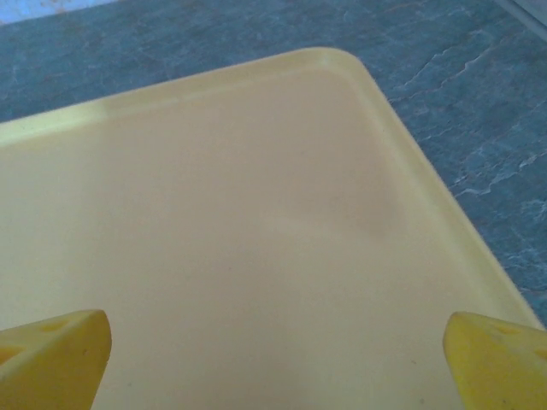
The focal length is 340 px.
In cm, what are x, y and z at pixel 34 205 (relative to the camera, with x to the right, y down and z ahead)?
(-14.6, 0.2, 19.9)

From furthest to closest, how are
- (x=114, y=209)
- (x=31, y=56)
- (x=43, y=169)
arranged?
(x=31, y=56) > (x=43, y=169) > (x=114, y=209)

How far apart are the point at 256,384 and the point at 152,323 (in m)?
0.054

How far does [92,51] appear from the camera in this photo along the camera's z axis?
12.21 inches

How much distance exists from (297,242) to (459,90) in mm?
152

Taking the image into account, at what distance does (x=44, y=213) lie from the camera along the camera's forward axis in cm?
19.4

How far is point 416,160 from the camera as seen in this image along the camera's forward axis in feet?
0.580

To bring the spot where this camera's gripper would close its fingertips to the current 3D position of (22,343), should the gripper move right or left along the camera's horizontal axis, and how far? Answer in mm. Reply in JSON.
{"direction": "left", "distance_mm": 54}

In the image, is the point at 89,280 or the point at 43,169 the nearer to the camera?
the point at 89,280

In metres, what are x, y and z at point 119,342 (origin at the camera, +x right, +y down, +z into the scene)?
(-0.069, 0.061, 0.145)

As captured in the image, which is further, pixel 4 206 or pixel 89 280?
pixel 4 206

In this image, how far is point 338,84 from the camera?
234 mm

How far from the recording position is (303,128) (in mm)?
212

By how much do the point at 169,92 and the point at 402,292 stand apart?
0.202 meters

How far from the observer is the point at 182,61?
0.280m

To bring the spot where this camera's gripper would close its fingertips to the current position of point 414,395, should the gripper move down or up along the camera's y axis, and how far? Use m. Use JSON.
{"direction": "down", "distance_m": 0.035}

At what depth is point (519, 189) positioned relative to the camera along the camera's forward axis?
6.58 inches

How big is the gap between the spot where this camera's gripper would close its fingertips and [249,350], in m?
0.051

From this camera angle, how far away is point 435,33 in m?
0.258

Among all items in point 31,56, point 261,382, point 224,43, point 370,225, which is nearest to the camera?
point 261,382

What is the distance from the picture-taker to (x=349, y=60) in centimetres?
23.3

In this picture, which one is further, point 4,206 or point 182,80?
point 182,80

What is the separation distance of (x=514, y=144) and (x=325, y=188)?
0.109 meters

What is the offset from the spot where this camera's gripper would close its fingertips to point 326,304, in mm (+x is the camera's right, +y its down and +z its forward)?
(21, 9, 50)

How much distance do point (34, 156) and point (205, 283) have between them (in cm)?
16.5

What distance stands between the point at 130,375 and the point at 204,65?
227mm

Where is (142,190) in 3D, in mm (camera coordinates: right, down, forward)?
(-79, -7, 196)
